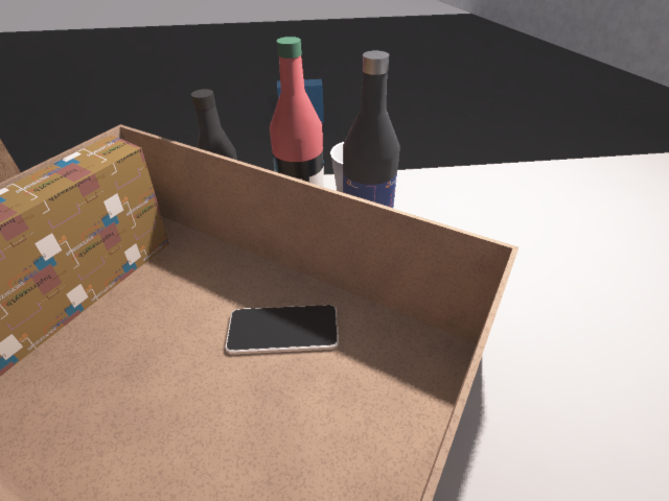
Q: Tell me the distance from the viewpoint to the spot at column 186, row 147. (in cm)
A: 58.6 cm
Q: Depth estimate for the spot at column 386, row 310, please. (in cm)
A: 57.5 cm
Q: If I'm looking through this camera, how far away is the spot at column 355, row 257 in cm?
A: 54.8 cm
Q: How far is the phone at column 282, row 329 located from the bottle at column 296, row 121 in cm?
A: 28.1 cm
